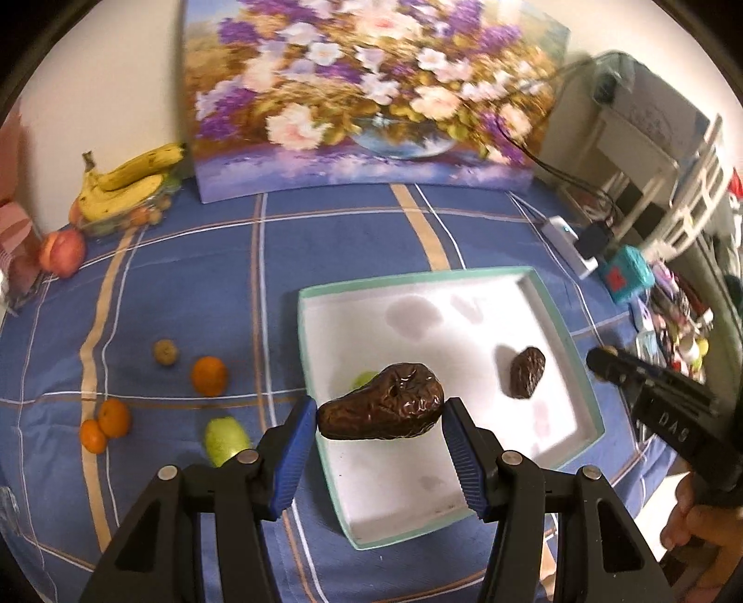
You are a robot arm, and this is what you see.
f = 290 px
Question: What's the range from the camera to the dark brown wrinkled avocado seen at column 400, row 402?
Answer: 11.0 cm.

Question: The length of the dark brown wrinkled avocado seen at column 400, row 402 is what?
Answer: 5.3 cm.

Question: Which is closest to the camera between the green fruit seen at column 225, row 436 and the flower painting?
Answer: The green fruit.

